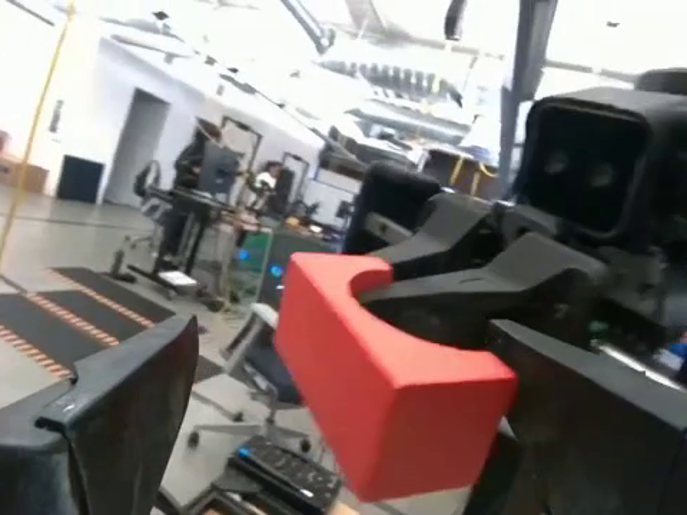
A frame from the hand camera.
distance from camera to the spot at x=318, y=118?
Answer: Its depth is about 5.01 m.
How far from the camera would you say the spot at x=248, y=348 is?
Answer: Around 2.04 m.
At what distance from the camera does the spot at x=269, y=485 appear?
Answer: Depth: 0.70 m.
Please tell me the depth of the spot at x=359, y=56 as seen from the camera.
Answer: Maybe 4.25 m.
The spot at x=362, y=437 is how far from the camera?
Answer: 0.09 m.
please estimate depth for the spot at x=438, y=249
Answer: Maybe 0.17 m.
Measure the straight-line distance from the spot at x=248, y=348 to the spot at x=362, y=437.
Answer: 2.03 m or so.
